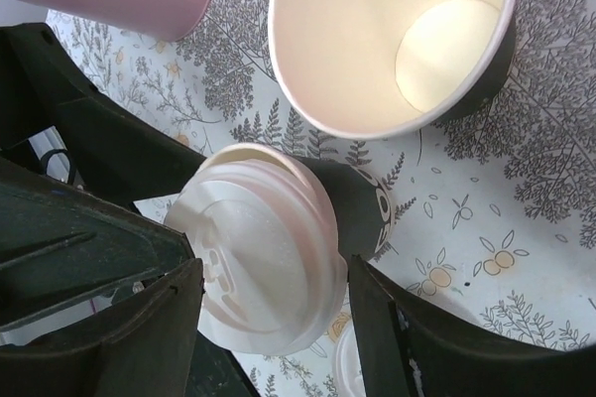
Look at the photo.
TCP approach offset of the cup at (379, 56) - 12 centimetres
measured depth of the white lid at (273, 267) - 15 centimetres
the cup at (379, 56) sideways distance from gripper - 6 centimetres to the right
